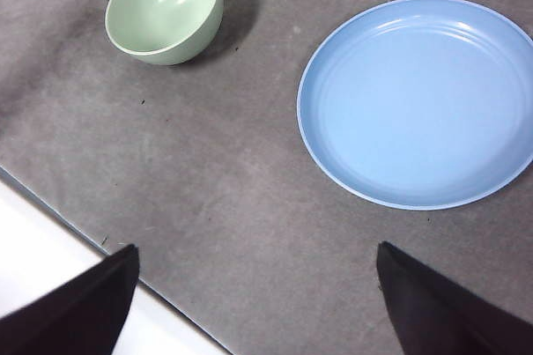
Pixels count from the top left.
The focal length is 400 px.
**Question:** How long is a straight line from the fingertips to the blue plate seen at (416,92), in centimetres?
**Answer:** 29.2 cm

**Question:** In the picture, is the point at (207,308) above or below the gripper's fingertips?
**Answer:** below

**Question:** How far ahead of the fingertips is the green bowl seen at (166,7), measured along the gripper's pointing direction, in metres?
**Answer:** 0.416 m

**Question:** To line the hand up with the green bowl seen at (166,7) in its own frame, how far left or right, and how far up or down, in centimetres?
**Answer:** 11.2 cm to the left, then 7.1 cm up

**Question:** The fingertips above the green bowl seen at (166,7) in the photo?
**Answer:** no

